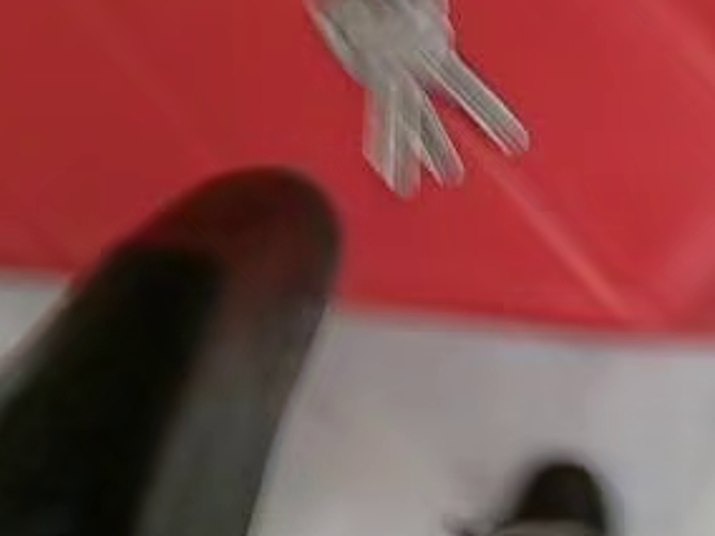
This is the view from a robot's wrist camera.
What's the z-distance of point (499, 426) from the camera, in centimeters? It's about 64 cm away.
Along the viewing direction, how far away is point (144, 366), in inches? Point (144, 366) sits about 3 in away.
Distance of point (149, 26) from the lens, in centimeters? 24 cm or so.
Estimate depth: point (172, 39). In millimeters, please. Around 239 mm.
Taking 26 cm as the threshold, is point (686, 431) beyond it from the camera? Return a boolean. True
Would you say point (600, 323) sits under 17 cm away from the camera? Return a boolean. False
